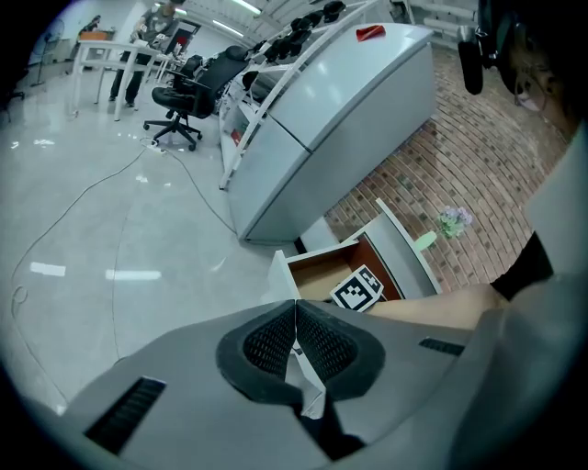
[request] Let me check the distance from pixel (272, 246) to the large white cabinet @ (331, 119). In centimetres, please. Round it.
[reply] 89
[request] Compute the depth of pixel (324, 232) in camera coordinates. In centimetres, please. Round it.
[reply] 109
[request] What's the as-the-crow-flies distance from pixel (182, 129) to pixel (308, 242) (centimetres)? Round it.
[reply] 166
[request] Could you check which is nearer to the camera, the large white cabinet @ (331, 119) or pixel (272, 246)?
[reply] large white cabinet @ (331, 119)
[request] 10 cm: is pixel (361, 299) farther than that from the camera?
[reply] Yes
